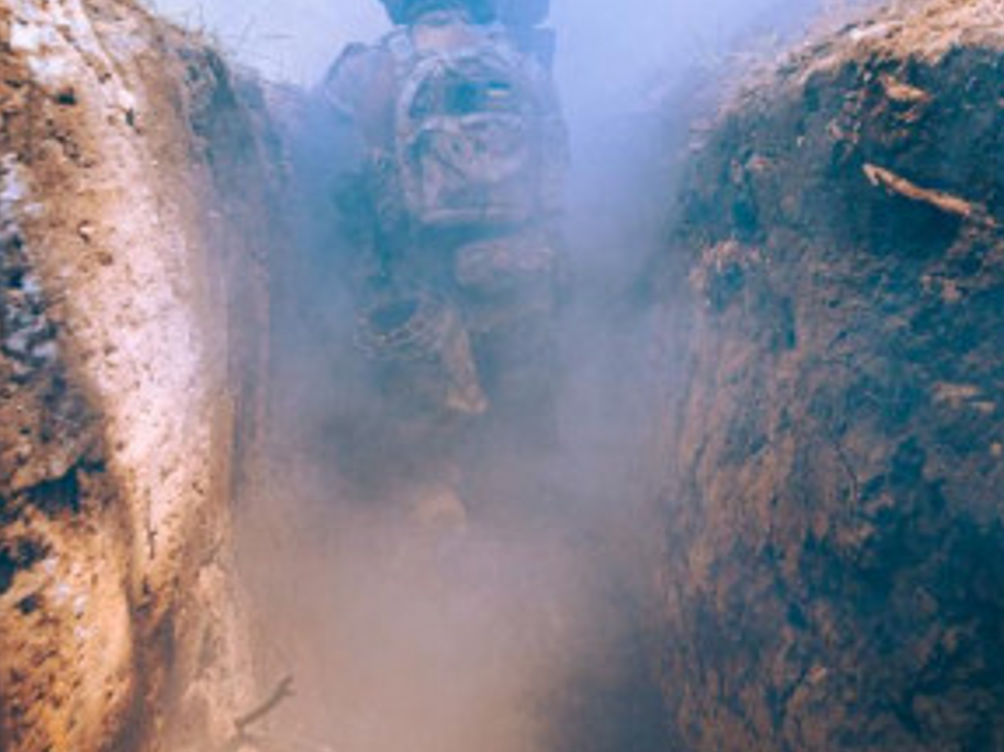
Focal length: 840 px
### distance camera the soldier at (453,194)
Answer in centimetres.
From the viewpoint of this photo, the soldier at (453,194) is 150 centimetres away.

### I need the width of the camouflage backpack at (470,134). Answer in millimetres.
The camouflage backpack at (470,134) is roughly 274 millimetres across.

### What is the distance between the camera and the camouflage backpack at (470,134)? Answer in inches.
Looking through the camera, the camouflage backpack at (470,134) is about 60 inches away.

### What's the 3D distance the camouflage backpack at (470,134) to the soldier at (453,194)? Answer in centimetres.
The camouflage backpack at (470,134) and the soldier at (453,194) are 11 centimetres apart.

